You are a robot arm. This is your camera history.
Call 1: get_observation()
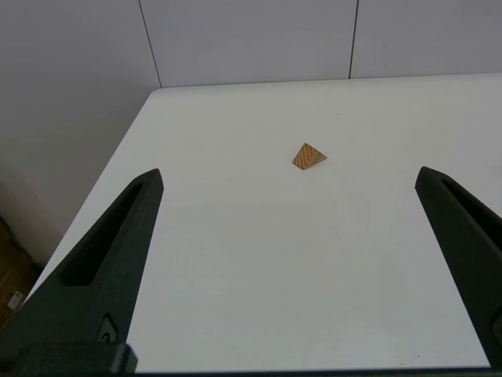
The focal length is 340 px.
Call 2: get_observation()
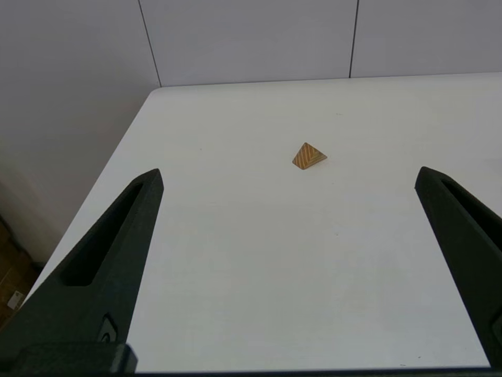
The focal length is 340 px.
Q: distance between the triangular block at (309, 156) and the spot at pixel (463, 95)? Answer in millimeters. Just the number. 365
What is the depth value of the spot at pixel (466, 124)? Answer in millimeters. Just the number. 527
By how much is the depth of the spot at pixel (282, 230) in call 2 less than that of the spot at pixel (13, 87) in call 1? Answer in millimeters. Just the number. 363
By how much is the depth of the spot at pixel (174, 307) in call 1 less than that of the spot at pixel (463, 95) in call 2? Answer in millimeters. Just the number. 283
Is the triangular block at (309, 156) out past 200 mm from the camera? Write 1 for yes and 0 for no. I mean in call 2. 1
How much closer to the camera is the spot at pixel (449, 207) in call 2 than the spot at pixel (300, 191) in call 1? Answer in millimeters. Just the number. 335
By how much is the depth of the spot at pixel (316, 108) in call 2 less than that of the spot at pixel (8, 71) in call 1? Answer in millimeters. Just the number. 121
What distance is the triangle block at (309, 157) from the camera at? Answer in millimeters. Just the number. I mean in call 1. 469
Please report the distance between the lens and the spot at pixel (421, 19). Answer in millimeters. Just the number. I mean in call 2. 615
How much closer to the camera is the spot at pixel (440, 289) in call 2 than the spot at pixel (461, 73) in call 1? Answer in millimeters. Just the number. 371
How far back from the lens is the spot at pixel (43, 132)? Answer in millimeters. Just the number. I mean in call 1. 818
